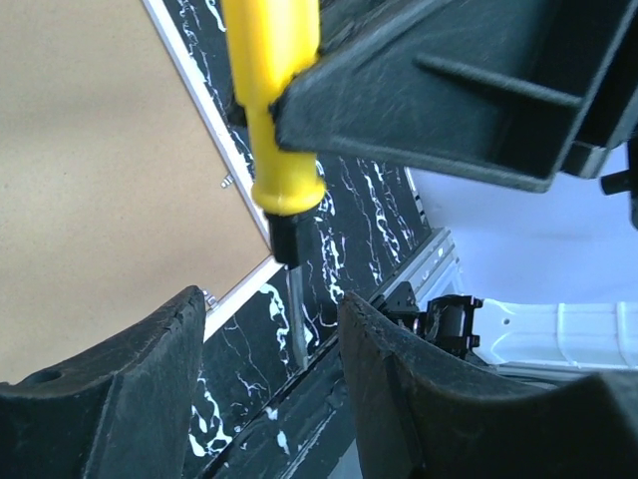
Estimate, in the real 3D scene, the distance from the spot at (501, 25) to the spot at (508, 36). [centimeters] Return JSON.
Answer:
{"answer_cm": 0.5}
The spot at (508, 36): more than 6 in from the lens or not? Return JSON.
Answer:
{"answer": false}
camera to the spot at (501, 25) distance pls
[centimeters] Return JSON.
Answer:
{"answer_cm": 10.9}
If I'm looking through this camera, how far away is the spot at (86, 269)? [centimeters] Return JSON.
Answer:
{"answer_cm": 31.0}
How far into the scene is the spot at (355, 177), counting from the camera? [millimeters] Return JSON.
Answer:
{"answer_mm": 623}
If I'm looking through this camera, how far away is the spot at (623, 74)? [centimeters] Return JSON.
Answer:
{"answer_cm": 12.4}
